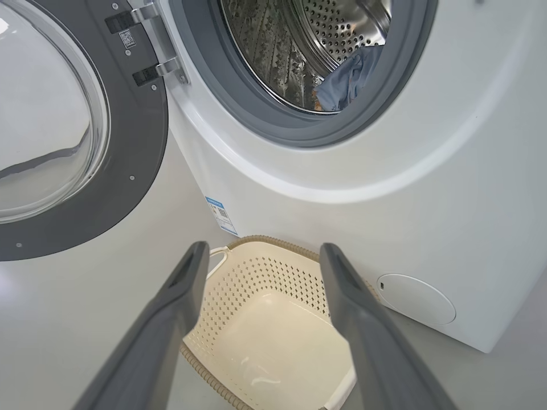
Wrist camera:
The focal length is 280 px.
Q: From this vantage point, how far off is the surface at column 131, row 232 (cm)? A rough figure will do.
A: 82
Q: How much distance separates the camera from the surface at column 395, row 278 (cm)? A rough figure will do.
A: 39
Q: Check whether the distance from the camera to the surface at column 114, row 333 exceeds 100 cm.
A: no
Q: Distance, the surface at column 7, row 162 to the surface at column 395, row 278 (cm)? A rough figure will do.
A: 55
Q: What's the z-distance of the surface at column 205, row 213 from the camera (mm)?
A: 809
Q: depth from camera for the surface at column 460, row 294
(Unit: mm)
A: 335
